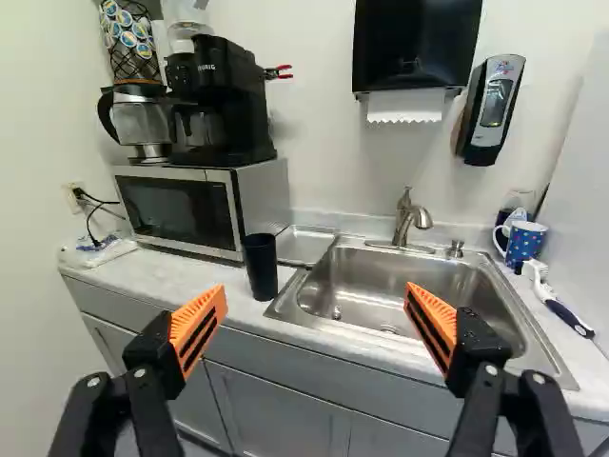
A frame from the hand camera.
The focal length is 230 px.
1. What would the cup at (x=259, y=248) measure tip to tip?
The longest side of the cup at (x=259, y=248) is approximately 18.1 cm.
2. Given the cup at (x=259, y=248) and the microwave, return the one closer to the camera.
Between the cup at (x=259, y=248) and the microwave, the one more in the foreground is the cup.
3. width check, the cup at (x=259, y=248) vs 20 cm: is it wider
No
